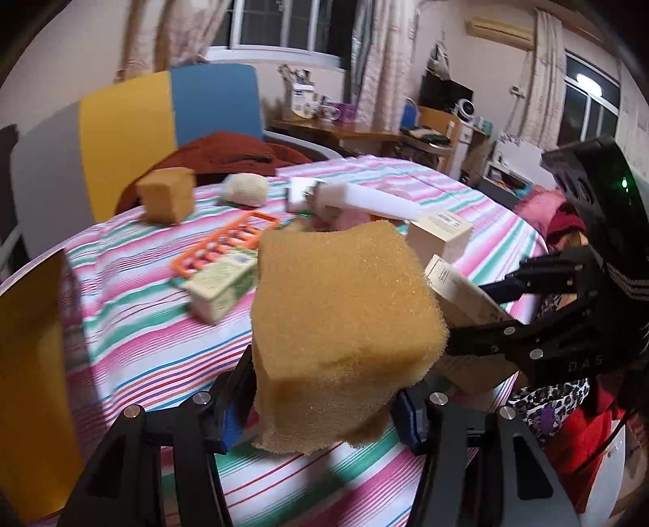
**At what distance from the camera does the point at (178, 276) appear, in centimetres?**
Around 23.3 cm.

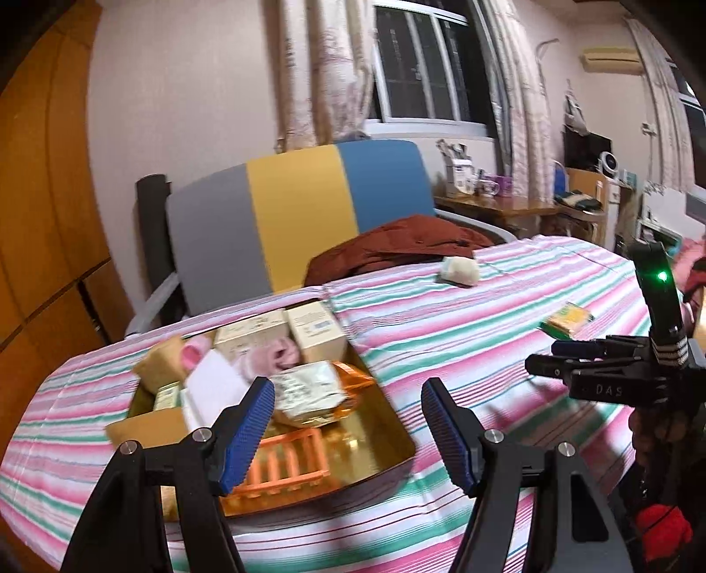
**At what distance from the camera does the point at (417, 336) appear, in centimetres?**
Around 35.9 cm.

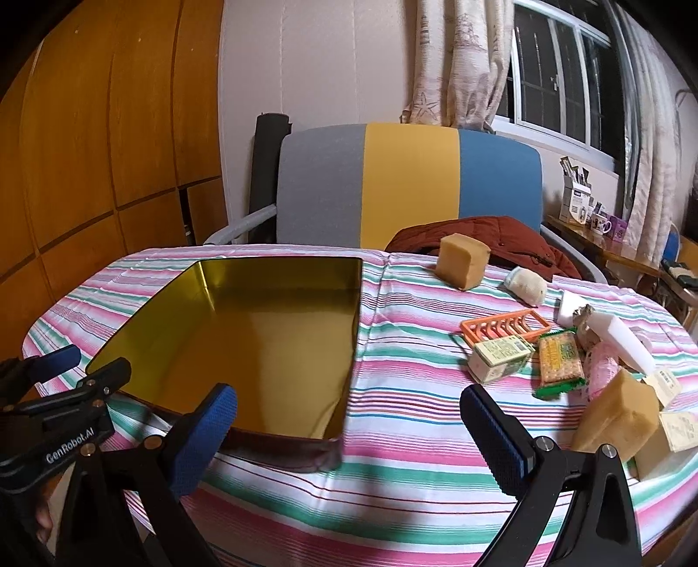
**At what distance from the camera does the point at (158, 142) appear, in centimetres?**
Around 79.9 cm.

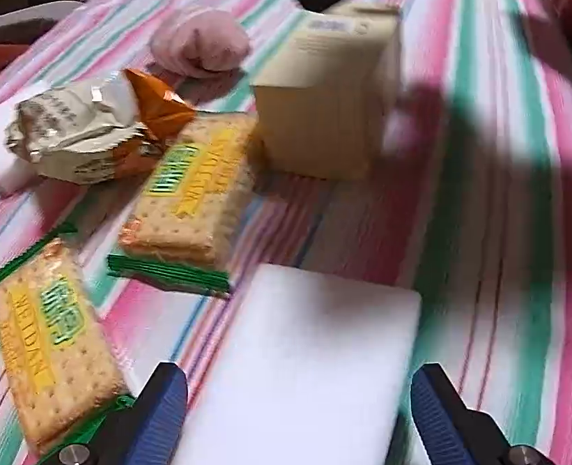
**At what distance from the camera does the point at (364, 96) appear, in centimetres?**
Around 16.5 cm.

